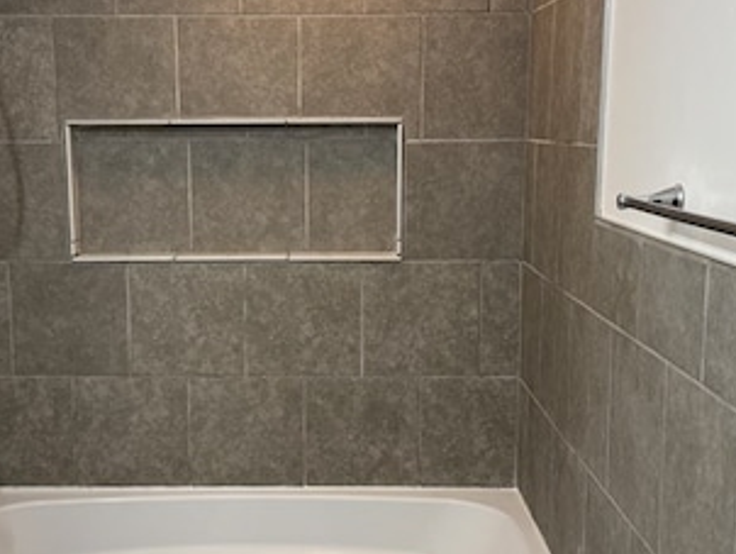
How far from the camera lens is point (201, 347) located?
2977 mm

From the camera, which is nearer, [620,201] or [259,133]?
[620,201]

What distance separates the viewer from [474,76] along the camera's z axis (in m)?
2.89

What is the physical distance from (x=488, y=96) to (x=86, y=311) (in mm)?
1271

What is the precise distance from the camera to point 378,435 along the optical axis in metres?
3.03

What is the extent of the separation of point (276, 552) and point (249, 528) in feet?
0.34

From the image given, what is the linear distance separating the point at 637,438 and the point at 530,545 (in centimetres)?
89

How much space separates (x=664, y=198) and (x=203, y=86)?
5.14ft

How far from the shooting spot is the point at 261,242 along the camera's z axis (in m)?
3.03

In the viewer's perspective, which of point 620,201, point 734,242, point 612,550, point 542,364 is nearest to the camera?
point 734,242

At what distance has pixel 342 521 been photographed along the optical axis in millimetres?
3025

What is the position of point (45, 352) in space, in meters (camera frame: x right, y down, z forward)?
(-0.93, 0.22, 2.97)

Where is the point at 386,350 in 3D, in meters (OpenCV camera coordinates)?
(0.05, 0.21, 3.00)

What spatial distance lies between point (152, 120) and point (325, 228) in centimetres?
58

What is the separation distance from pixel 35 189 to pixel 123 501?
0.92 metres

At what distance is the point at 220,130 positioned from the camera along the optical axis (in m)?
2.98

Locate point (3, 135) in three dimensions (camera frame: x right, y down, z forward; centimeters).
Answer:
(-101, -39, 286)

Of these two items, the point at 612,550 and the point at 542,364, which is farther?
the point at 542,364

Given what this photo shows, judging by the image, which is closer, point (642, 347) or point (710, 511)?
point (710, 511)

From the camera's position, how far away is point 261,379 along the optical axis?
299 centimetres

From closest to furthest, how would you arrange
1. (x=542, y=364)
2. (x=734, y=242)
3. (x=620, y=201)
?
(x=734, y=242) → (x=620, y=201) → (x=542, y=364)

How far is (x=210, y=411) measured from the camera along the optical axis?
300 cm

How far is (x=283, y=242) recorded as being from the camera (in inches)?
119
